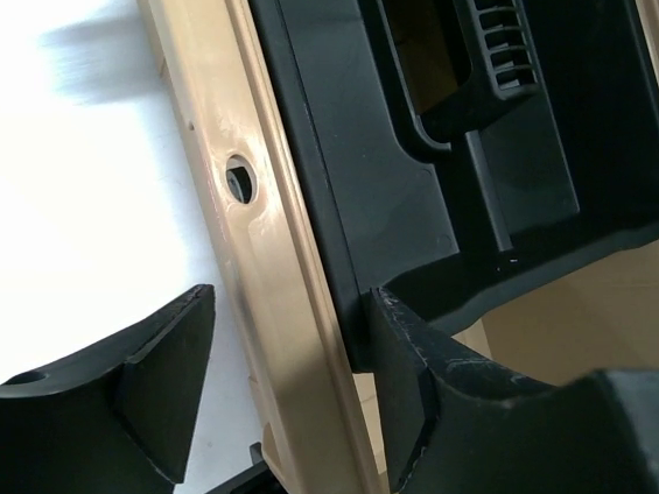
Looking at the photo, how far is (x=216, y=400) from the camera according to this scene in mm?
290

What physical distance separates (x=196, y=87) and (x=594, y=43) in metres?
0.225

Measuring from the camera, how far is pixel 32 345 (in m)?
0.247

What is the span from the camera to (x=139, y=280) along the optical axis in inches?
10.85

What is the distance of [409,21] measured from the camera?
220 mm

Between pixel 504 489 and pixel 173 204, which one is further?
pixel 173 204

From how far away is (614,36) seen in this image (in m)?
0.244

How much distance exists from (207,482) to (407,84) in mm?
261

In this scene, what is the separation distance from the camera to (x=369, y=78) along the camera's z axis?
0.715 feet

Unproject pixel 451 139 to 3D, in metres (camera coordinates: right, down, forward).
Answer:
(0.057, -0.051, 0.218)

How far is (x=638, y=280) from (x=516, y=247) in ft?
0.291

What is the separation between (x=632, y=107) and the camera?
246 mm

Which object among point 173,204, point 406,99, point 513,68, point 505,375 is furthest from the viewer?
point 173,204

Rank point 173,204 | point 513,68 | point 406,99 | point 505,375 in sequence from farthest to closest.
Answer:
point 173,204 → point 406,99 → point 513,68 → point 505,375

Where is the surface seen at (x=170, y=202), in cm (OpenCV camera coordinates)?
(-10.2, -2.9, 28.8)

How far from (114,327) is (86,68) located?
161 mm

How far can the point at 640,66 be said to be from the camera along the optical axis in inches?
9.45

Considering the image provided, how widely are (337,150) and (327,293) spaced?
0.282ft

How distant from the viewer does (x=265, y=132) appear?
0.449 ft

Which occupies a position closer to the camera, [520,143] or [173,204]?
[520,143]

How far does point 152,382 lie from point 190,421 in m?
0.036

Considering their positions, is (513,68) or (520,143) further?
(520,143)

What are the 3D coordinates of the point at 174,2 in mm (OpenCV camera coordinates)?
(-45, -71, 129)
